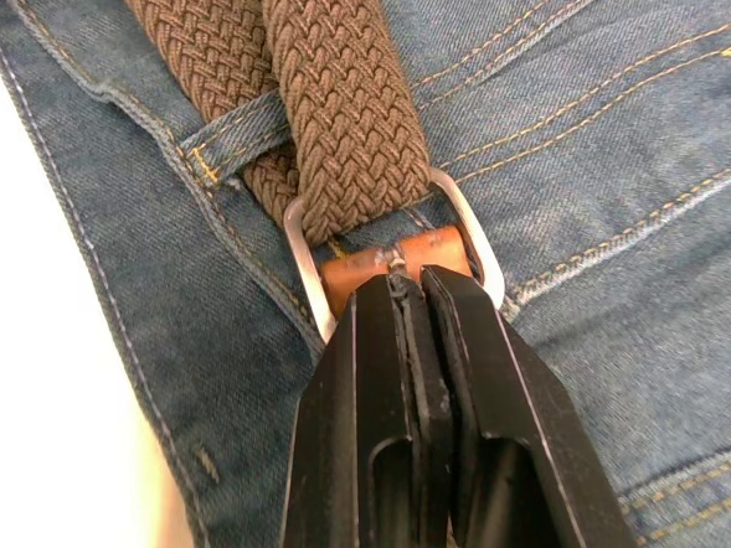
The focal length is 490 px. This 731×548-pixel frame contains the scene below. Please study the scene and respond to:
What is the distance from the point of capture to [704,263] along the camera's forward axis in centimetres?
12.2

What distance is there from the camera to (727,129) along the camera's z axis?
0.132 meters

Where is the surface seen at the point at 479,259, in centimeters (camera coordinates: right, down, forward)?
(2.7, -0.3, 11.3)

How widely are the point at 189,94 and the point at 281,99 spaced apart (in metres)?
0.023

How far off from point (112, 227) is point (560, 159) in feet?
0.392

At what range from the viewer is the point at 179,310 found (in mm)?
116

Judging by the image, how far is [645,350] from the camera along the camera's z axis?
0.375 feet

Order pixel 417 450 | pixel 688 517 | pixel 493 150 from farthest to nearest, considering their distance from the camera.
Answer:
pixel 493 150 > pixel 688 517 > pixel 417 450

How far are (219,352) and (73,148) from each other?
0.072 meters

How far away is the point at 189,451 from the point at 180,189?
0.065 meters

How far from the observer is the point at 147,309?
0.382ft

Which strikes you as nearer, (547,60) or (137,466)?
(137,466)

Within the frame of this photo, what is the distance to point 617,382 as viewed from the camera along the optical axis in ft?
0.366

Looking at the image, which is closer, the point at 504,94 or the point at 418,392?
the point at 418,392

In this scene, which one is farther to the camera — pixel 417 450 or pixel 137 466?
pixel 137 466

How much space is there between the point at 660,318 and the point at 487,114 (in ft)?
0.229

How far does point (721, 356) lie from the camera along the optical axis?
114 millimetres

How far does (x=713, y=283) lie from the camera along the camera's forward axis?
12.0cm

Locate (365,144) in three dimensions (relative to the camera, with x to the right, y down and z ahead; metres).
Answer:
(0.000, -0.030, 0.112)

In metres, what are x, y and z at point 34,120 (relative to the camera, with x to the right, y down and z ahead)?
(-0.091, -0.042, 0.134)

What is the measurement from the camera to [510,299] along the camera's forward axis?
0.378 ft

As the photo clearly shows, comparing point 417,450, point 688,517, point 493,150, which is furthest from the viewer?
point 493,150

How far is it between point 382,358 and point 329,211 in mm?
53
